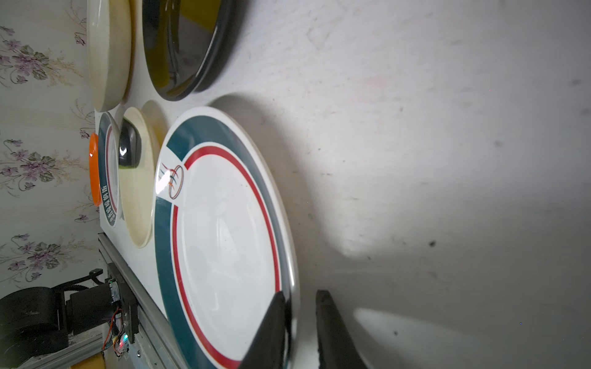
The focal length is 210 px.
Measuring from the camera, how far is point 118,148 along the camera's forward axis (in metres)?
0.29

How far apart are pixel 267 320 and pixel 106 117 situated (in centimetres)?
43.6

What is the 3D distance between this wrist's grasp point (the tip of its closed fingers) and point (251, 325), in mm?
50

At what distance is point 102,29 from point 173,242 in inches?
16.10

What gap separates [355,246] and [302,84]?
72mm

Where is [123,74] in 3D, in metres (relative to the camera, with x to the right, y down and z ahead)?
(-0.238, -0.137, 0.279)

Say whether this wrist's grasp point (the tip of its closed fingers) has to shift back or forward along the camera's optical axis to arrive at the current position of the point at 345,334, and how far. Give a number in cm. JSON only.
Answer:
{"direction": "back", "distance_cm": 2.7}

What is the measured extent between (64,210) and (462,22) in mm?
839

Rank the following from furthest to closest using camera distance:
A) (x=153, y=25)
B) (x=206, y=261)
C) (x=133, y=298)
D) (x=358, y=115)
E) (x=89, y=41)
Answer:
(x=89, y=41)
(x=133, y=298)
(x=153, y=25)
(x=206, y=261)
(x=358, y=115)

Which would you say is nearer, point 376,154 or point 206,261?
point 376,154

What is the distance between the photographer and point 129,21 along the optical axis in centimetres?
26.6

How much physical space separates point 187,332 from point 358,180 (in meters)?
0.19

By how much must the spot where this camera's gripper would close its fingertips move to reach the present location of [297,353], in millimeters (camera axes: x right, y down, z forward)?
(0, 31, 11)

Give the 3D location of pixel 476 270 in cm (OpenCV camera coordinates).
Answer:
(5.3, 2.4, 6.1)

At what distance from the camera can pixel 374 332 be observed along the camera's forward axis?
0.272 ft

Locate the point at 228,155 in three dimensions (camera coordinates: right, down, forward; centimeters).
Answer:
(-4.3, -1.6, 12.7)

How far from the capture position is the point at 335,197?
0.09 metres

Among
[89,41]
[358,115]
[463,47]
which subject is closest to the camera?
[463,47]

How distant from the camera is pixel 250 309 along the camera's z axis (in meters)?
0.12

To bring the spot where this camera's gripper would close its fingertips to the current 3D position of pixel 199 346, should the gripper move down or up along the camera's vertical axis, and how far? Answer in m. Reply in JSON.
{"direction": "down", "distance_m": 0.068}

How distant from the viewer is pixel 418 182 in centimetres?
7.0

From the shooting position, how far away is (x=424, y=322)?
0.07 meters

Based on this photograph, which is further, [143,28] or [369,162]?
[143,28]

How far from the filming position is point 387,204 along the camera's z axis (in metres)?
0.08

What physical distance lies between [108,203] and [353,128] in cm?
49.5

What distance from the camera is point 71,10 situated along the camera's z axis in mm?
537
